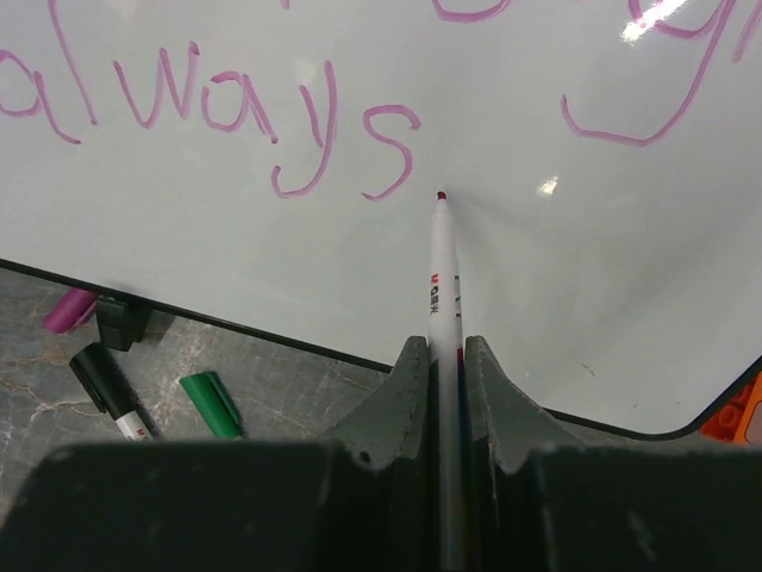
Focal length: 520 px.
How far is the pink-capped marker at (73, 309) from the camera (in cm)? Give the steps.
Physical size ≈ 2.6 cm
Opposite edges: (55, 332), (88, 292)
Apparent size = √((88 - 55)² + (332 - 292)²) = 52 px
Depth = focal length · physical size / apparent size = 520 · 2.6 / 52 = 26.0 cm
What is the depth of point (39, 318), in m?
0.269
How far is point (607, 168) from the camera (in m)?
0.178
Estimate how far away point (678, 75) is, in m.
0.156
